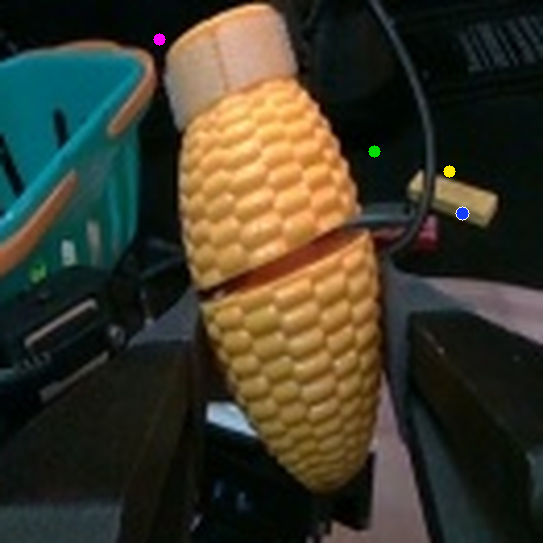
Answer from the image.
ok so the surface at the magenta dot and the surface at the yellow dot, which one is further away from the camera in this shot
The surface at the magenta dot.
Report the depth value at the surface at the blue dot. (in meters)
0.563 m.
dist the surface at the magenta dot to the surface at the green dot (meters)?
0.368 m.
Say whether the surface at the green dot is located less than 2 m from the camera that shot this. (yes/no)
Yes.
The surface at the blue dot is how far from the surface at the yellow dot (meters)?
0.060 m.
